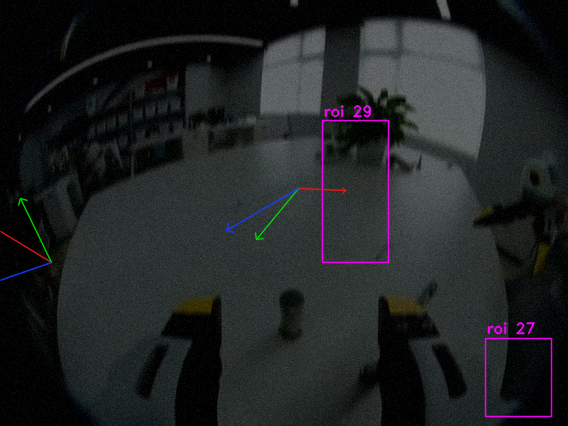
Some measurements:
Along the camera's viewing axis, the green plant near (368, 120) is 69.9 cm out.
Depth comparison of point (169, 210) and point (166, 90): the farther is point (166, 90).
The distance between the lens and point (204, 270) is 23.1 cm.
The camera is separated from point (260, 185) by 48.4 cm.
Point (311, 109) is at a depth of 291.4 cm.
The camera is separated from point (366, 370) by 12.5 cm.
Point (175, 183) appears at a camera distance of 49.5 cm.
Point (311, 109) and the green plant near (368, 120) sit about 266.7 cm from each other.
